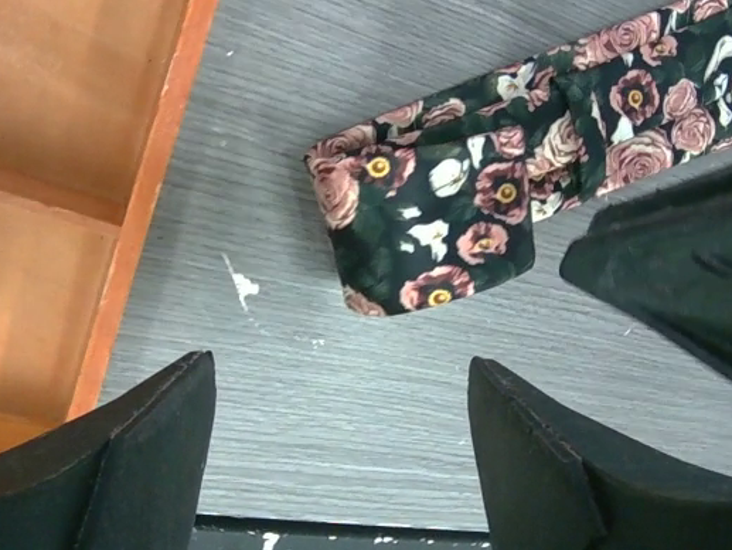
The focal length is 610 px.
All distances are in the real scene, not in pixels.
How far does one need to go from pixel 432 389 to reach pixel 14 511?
0.225 metres

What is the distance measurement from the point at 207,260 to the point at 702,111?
8.84 inches

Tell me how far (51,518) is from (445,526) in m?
0.260

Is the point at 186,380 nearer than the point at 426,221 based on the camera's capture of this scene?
Yes

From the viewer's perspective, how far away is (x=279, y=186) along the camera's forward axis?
0.744 ft

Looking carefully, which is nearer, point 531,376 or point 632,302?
point 632,302

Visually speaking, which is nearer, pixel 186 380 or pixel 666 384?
pixel 186 380

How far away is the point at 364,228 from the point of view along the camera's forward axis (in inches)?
7.86

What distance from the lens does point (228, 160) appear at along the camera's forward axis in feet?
0.716

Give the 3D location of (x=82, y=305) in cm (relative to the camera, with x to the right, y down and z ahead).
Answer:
(-9.9, 1.1, 21.0)

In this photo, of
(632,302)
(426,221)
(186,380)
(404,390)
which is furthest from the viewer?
(404,390)

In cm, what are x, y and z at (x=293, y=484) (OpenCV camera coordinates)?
(-3.1, 9.1, 26.1)

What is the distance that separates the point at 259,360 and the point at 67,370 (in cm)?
7.0

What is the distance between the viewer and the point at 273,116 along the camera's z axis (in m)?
0.220

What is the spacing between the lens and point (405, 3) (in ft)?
0.742

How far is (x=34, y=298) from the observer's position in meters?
0.204

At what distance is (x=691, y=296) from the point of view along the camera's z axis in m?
0.166

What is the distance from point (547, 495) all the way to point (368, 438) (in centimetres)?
18.4

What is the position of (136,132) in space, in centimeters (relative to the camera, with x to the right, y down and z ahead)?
(-7.6, -4.7, 20.2)

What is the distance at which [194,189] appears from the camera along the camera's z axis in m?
0.216

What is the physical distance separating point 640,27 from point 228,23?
16.7 cm

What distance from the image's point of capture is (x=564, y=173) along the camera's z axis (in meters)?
0.260

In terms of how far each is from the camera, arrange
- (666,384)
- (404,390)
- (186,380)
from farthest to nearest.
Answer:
1. (666,384)
2. (404,390)
3. (186,380)
